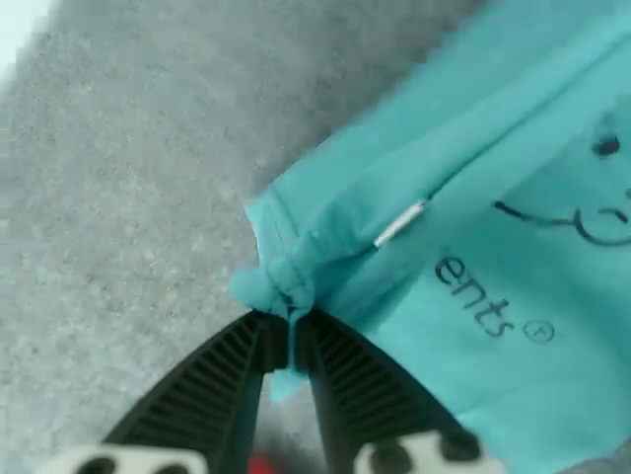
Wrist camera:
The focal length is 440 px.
In this image, the depth of the point at (133, 30) is roughly 0.24 m.
The point at (435, 406) has a depth from the camera of 0.09 m.
The depth of the point at (199, 190) is 0.24 m.
Ranking the point at (309, 353) and the point at (218, 108) by depth, the farther comes out as the point at (218, 108).
In the real scene, the point at (369, 104) and the point at (435, 406) are separated by 0.16 m, point to point.
The 3D distance between the point at (199, 190) and the point at (314, 89) comes to 0.08 m.
The camera's distance to the point at (369, 104) comes out to 0.21 m.
